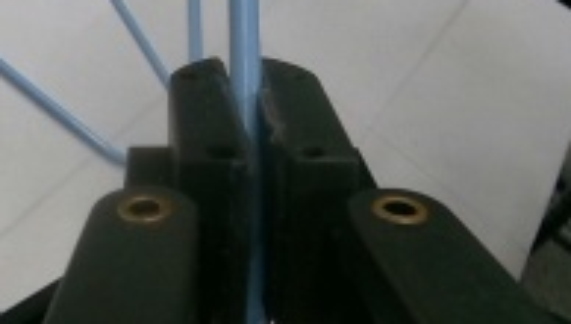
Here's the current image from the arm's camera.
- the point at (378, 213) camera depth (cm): 8.2
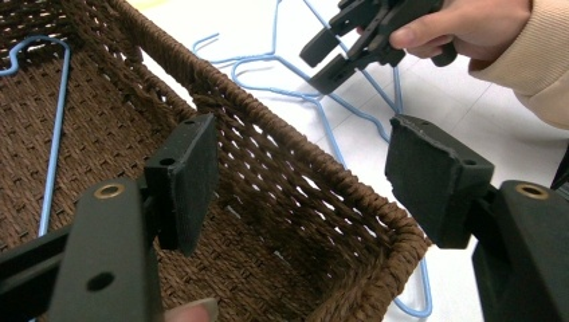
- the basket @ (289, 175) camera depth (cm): 15.6
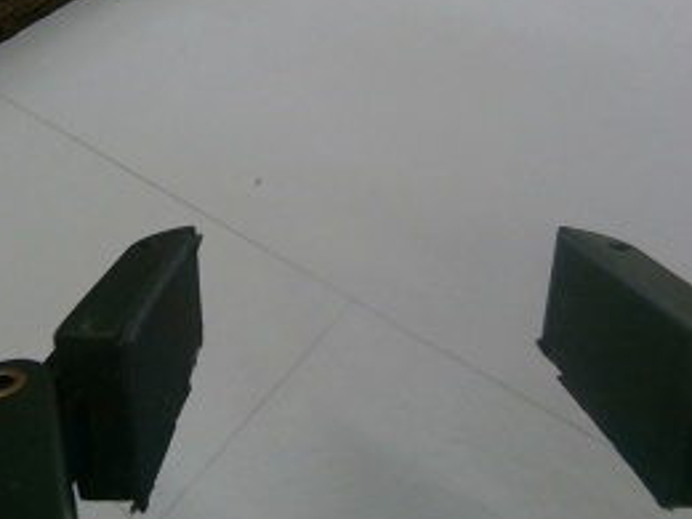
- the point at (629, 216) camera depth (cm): 20.6
